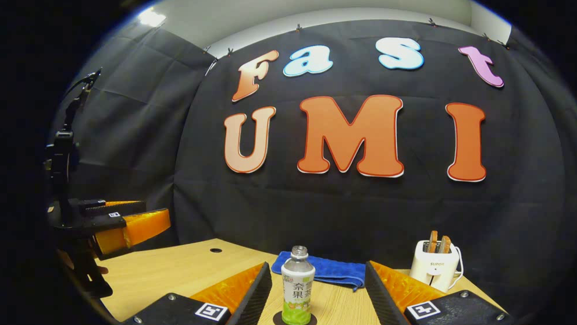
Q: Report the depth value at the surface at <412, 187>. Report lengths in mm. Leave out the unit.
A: 488
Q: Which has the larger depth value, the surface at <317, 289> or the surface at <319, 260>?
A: surface at <319, 260>
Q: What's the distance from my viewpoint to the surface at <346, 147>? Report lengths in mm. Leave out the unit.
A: 607
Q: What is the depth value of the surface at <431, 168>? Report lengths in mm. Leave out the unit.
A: 465
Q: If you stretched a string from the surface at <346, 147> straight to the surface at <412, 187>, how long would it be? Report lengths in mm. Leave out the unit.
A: 265
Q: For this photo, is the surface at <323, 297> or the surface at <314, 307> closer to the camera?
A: surface at <314, 307>
